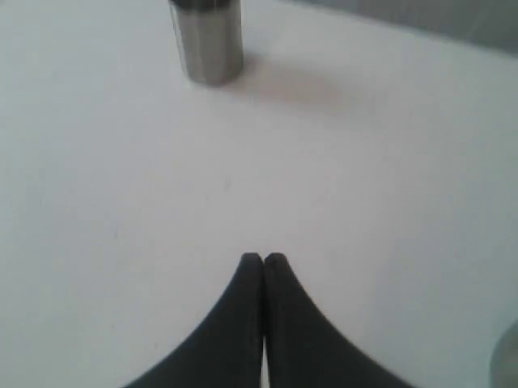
### gap between jaw tips and the cup? I need it in cm.
32.4

